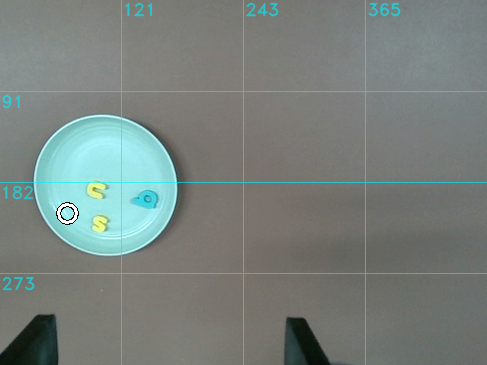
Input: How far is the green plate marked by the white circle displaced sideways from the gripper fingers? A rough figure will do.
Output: left 178 millimetres
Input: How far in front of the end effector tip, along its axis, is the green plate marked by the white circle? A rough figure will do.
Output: 402 millimetres
